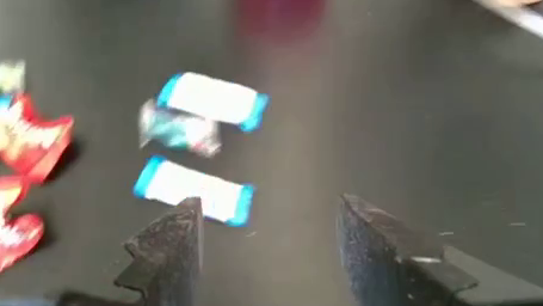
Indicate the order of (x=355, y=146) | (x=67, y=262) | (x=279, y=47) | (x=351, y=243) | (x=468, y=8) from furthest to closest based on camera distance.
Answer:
(x=468, y=8), (x=279, y=47), (x=355, y=146), (x=67, y=262), (x=351, y=243)

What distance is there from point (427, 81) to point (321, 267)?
0.22 metres

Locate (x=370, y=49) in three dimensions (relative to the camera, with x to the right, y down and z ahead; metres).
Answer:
(0.102, -0.108, 0.418)

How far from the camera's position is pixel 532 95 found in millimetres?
417

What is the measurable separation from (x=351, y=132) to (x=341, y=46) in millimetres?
101

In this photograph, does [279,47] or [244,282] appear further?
[279,47]

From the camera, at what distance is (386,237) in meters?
0.08

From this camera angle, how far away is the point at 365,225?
3.54 inches

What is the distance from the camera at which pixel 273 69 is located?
1.286 feet

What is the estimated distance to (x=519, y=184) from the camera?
37.2cm

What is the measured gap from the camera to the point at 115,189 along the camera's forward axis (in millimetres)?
320

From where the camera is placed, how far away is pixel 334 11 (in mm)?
435

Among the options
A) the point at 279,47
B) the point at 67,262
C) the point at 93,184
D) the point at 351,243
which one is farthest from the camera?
the point at 279,47

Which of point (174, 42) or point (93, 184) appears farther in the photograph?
point (174, 42)

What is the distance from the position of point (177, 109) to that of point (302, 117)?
118 millimetres

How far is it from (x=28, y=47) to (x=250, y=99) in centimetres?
23.4

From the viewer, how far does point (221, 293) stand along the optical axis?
298 millimetres

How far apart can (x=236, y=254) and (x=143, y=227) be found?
0.08 meters

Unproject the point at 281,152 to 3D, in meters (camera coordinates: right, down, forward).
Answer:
(0.008, -0.001, 0.355)

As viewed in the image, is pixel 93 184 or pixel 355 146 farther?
pixel 355 146

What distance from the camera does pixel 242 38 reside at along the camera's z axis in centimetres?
40.4

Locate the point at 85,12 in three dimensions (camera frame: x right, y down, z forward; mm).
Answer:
(-199, -150, 395)

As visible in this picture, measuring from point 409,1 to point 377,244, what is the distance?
435mm
